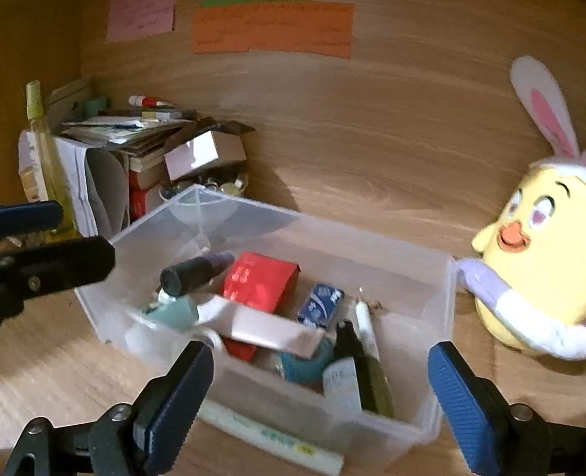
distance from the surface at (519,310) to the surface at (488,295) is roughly 28 millimetres
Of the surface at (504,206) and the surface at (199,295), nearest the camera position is the surface at (199,295).
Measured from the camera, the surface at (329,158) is 368 millimetres away.
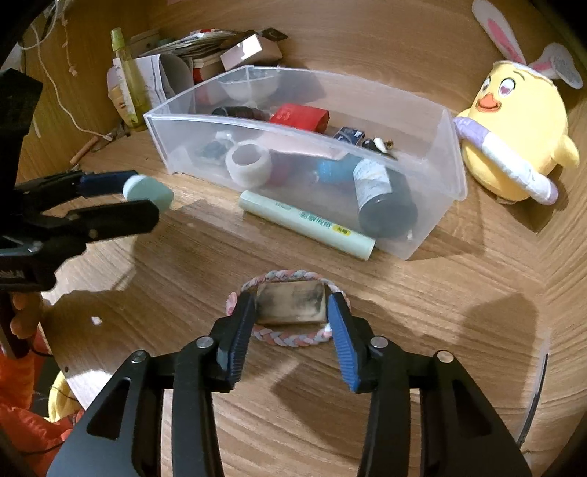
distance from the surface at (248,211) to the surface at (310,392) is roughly 139 millimetres
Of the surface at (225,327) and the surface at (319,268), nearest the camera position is the surface at (225,327).
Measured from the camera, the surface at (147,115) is 156 millimetres away.
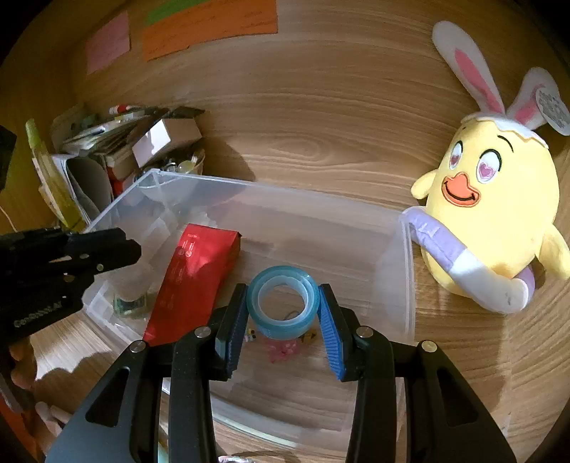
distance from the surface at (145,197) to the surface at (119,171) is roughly 96 millimetres
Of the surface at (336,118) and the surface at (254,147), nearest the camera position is the surface at (336,118).
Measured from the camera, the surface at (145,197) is 204 millimetres away.
